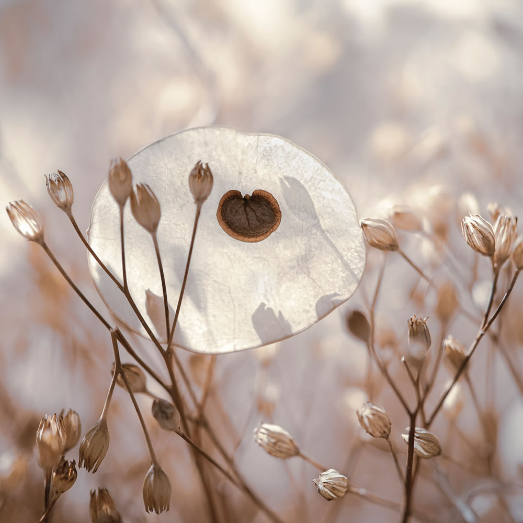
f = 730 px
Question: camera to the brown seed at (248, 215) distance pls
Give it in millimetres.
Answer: Approx. 85 millimetres

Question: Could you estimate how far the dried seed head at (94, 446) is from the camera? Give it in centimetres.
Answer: Approx. 8.0 centimetres

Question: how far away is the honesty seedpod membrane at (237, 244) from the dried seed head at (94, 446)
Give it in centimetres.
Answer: Approx. 2.7 centimetres

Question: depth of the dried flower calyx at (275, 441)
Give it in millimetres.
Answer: Approx. 91 millimetres

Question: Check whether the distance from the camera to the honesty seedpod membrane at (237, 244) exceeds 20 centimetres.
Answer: Nope

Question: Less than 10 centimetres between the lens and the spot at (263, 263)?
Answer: Yep

